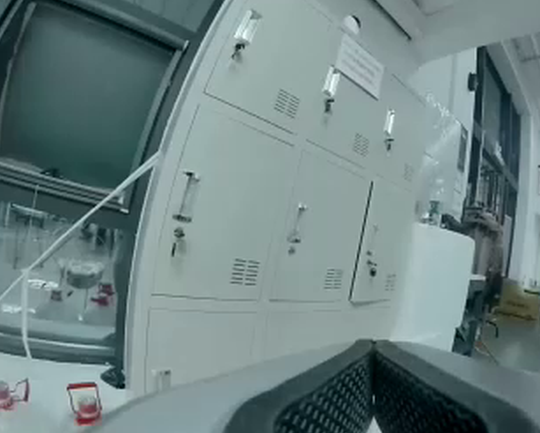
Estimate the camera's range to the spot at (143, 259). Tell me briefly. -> Approximately 58.2 centimetres.
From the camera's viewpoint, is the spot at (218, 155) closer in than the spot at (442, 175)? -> yep
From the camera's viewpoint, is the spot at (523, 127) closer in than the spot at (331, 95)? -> nope
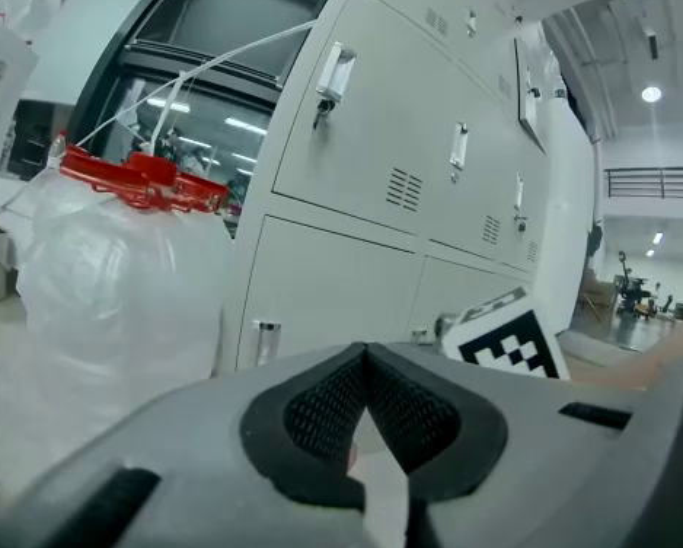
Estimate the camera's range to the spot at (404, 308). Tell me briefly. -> Approximately 40.7 centimetres.
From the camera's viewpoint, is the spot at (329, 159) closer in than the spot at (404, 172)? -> yep
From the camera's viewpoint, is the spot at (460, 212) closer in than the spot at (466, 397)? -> nope
